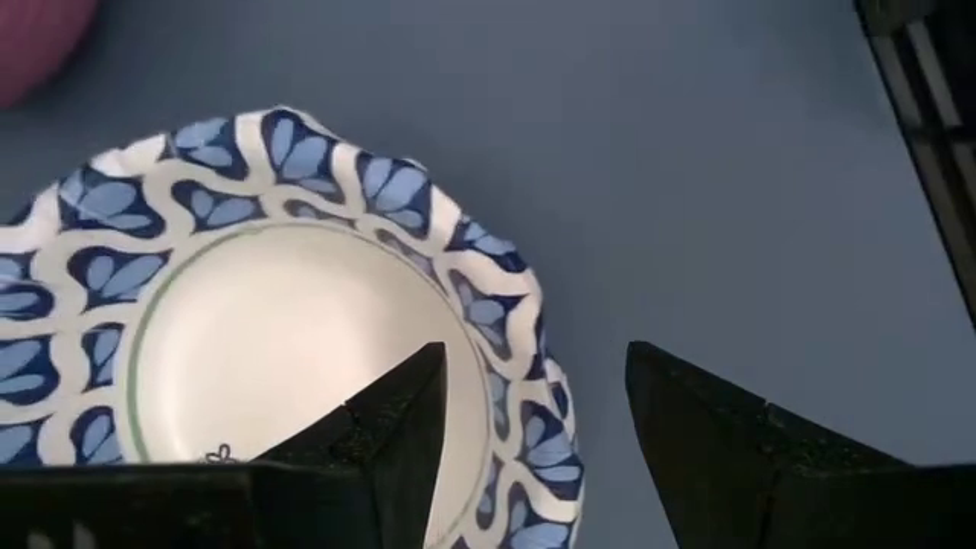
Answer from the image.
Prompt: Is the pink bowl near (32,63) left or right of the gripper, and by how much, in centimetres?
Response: Estimate: 16.2cm to the left.

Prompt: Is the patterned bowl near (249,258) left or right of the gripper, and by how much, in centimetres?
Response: Estimate: 9.8cm to the left.

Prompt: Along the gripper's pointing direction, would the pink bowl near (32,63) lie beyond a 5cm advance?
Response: yes

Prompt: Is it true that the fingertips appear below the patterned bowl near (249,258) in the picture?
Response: Yes.

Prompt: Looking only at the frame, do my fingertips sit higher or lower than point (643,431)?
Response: The fingertips are higher in the frame.

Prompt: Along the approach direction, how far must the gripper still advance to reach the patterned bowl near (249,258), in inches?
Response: 2.9in or so.

